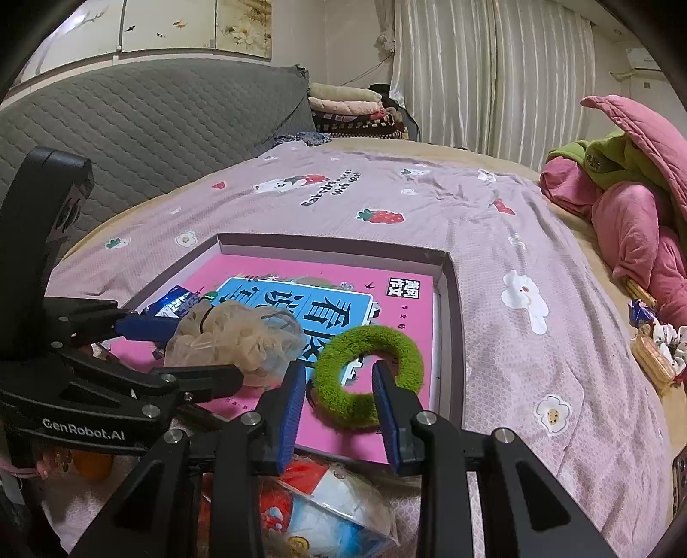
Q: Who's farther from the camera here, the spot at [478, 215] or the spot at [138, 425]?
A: The spot at [478, 215]
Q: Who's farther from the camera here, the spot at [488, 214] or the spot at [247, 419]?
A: The spot at [488, 214]
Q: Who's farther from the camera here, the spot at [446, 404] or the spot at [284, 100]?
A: The spot at [284, 100]
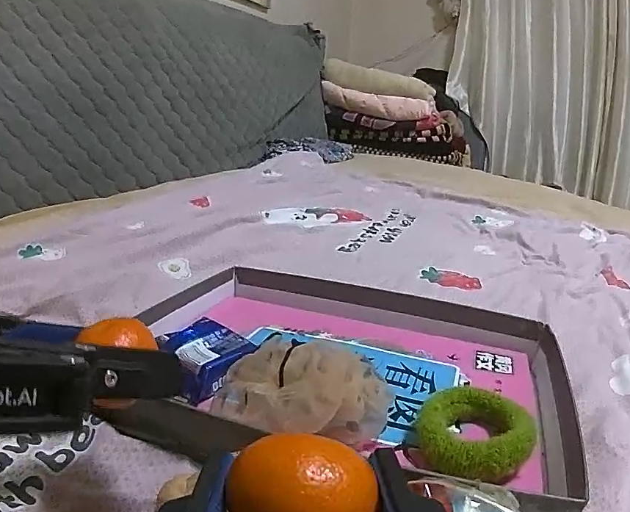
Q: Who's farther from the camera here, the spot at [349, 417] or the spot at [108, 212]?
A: The spot at [108, 212]
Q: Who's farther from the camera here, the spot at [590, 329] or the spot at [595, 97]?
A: The spot at [595, 97]
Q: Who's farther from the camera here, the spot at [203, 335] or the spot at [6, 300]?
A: The spot at [6, 300]
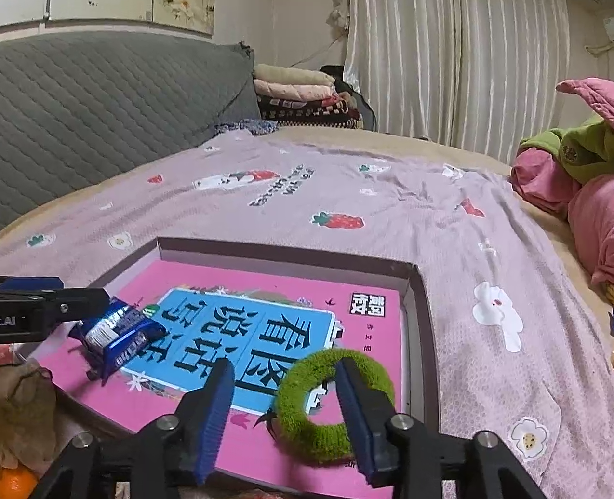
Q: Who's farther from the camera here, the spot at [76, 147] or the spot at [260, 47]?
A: The spot at [260, 47]
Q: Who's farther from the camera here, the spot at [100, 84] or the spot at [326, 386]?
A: The spot at [100, 84]
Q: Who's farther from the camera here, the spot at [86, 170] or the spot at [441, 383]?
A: The spot at [86, 170]
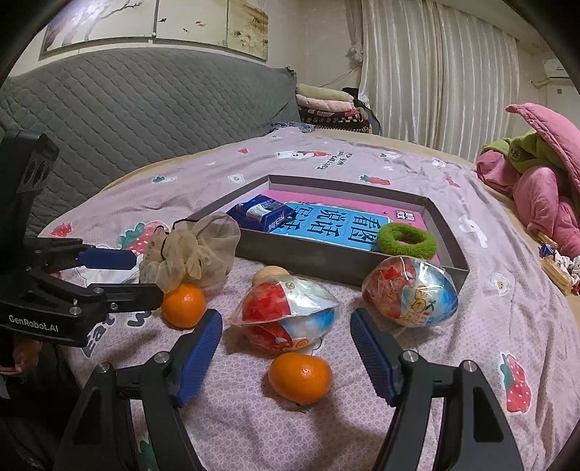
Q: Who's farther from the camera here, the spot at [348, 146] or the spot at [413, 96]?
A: The spot at [413, 96]
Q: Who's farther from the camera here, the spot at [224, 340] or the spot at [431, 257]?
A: The spot at [431, 257]
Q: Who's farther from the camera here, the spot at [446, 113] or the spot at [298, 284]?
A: The spot at [446, 113]
